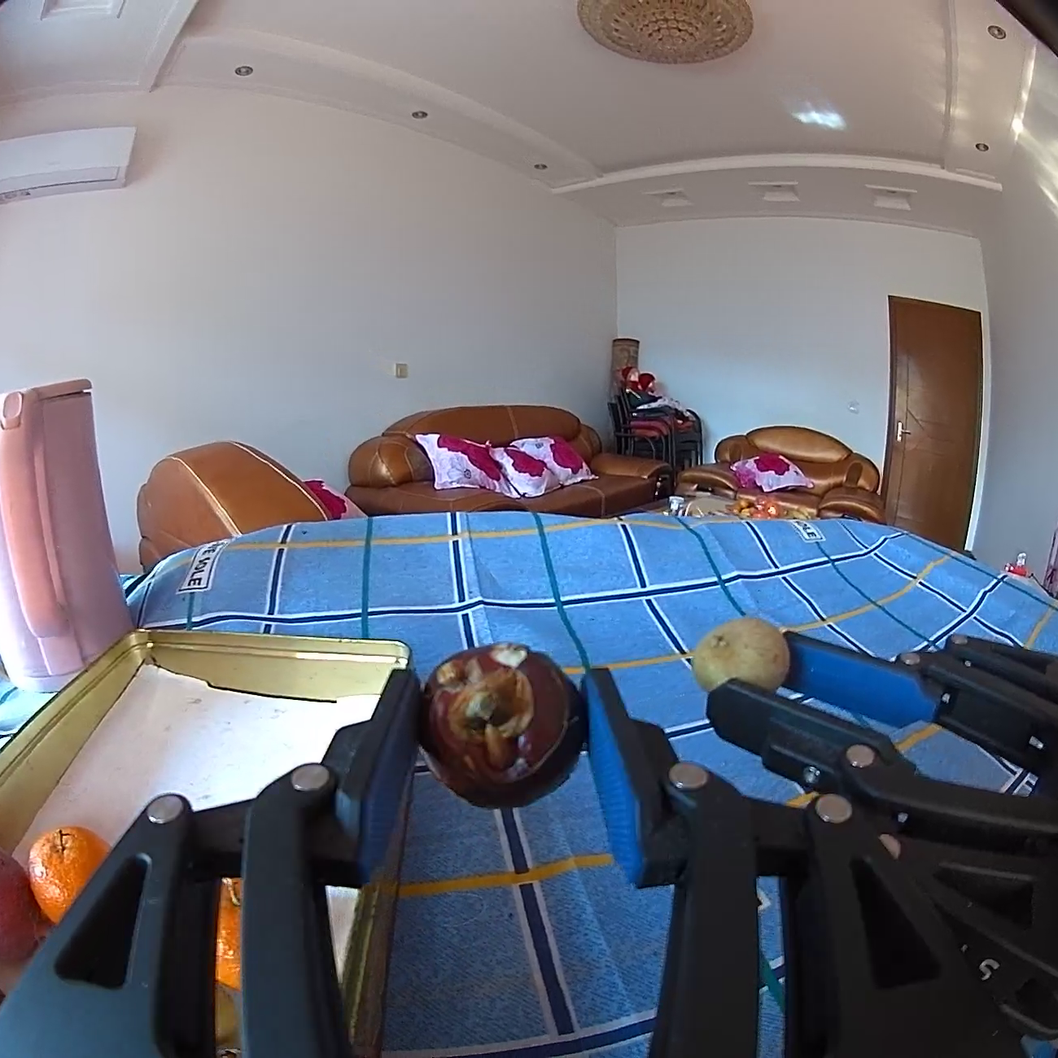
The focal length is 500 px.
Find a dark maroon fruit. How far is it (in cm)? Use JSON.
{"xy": [502, 736], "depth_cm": 10.1}
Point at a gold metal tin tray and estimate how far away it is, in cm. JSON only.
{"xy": [217, 662], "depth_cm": 26.9}
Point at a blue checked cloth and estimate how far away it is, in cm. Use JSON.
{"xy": [524, 949], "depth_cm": 14.0}
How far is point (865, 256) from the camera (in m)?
2.708
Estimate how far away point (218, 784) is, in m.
0.204
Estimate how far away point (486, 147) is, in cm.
265.2
